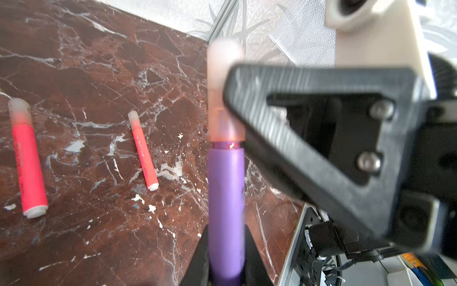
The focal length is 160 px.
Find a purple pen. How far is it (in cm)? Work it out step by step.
Position in the image: (226, 162)
Endpoints: (208, 162), (244, 162)
Size in pixels = 244 − 208 = 36 px
Physical size ≈ 1.4 cm
Distance = focal length × physical size / size in pixels = 160 × 1.4 / 36 = 6.2 cm
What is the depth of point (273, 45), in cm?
63.5
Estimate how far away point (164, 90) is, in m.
0.37
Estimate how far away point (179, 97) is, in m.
0.39
